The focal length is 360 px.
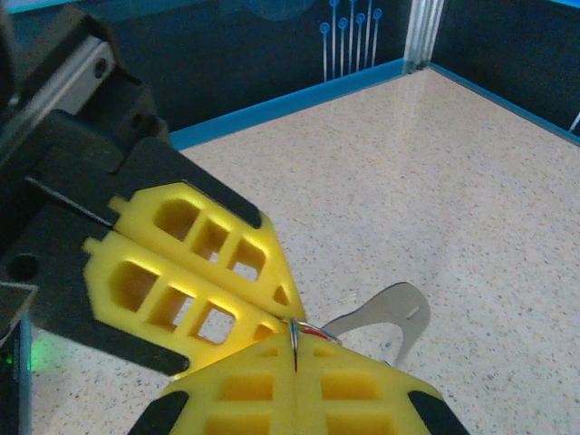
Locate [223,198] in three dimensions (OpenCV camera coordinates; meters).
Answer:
(-0.019, -0.006, 0.099)

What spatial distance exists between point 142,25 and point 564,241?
587mm

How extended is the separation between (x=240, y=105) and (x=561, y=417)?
0.585 meters

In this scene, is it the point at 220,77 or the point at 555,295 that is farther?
the point at 220,77

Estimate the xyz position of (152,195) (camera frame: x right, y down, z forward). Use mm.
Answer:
(-35, -7, 90)

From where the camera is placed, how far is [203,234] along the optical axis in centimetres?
9.7

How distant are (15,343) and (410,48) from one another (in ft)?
2.574

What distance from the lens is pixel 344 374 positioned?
0.071 metres

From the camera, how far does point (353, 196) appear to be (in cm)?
45.0

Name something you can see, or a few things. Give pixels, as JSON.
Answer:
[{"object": "flat silver metal tag", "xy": [391, 311]}]

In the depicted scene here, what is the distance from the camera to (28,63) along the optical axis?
0.288 feet

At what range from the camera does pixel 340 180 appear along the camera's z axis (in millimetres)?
472

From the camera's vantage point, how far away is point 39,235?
0.081 metres

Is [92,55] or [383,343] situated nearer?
[92,55]

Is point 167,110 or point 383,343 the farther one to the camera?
point 167,110

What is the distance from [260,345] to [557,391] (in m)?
0.318

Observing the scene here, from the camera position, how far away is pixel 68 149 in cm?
8.4

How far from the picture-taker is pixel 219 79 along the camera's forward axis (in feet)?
1.902
